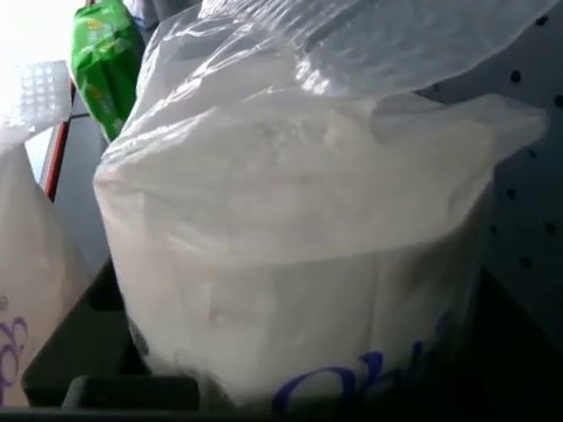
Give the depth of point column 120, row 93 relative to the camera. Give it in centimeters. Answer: 37.6 centimeters
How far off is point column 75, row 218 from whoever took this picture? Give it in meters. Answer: 0.335 meters
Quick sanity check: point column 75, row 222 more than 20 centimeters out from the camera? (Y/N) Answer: Y
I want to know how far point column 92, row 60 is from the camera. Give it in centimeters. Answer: 35.0 centimeters
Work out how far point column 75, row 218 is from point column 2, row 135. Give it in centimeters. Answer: 20.0 centimeters
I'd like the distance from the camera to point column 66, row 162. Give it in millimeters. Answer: 393 millimeters
